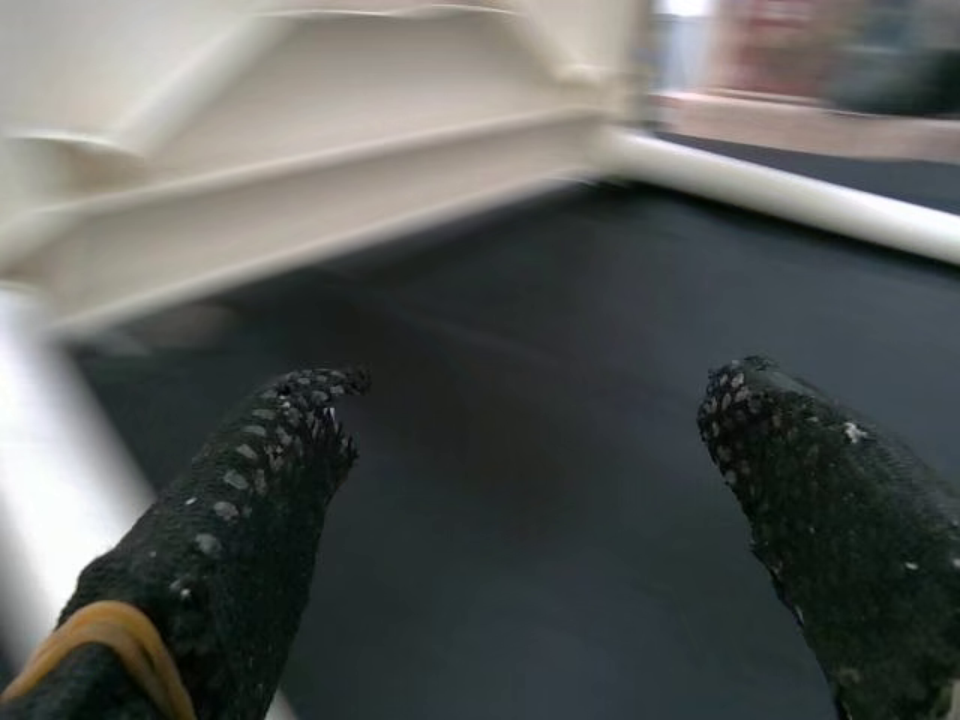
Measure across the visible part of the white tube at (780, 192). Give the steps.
Real size: about 3.1 cm
Edges: (775, 214), (785, 173)
Apparent size = sqrt((785 - 775)^2 + (214 - 173)^2) = 42 px
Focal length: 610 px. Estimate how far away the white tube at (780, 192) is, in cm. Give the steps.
Depth = focal length * real size / apparent size = 610 * 3.1 / 42 = 45.0 cm
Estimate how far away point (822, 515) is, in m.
0.071
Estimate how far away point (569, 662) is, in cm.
17.4
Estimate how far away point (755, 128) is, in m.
0.839
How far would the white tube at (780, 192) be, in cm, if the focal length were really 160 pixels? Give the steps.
Depth = focal length * real size / apparent size = 160 * 3.1 / 42 = 11.8 cm
